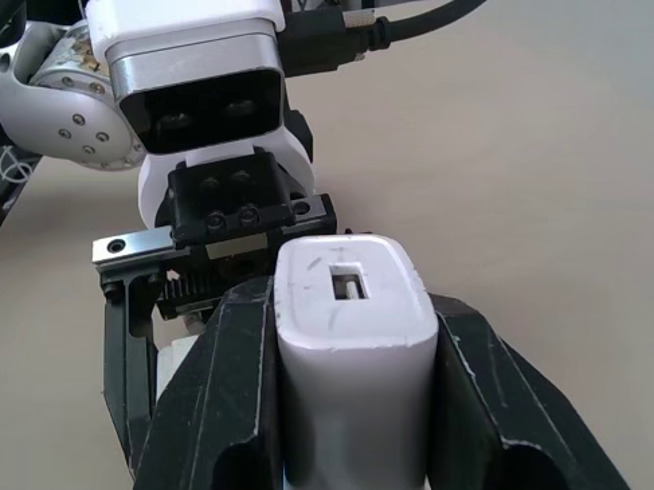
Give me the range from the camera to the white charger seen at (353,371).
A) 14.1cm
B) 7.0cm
B) 7.0cm
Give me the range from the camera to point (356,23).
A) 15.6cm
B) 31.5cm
A) 15.6cm
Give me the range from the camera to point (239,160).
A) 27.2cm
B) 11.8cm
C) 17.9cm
C) 17.9cm
